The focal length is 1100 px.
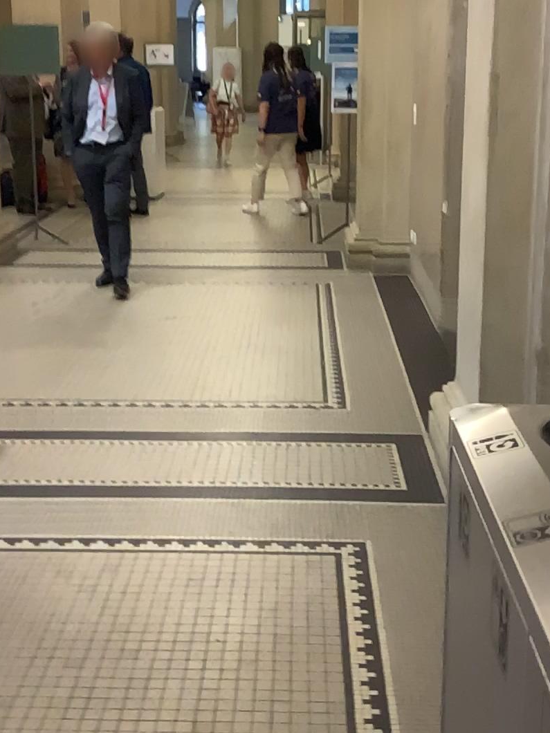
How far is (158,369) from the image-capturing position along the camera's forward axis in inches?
196

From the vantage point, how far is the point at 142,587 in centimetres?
327

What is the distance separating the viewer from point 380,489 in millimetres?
4060

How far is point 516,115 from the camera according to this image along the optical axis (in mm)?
3657

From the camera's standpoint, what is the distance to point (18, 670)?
284cm

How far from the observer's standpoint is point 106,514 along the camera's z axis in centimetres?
382

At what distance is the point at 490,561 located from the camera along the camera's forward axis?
4.35 feet

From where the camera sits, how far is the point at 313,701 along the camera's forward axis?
2.75 m

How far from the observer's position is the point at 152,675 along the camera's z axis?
9.26ft
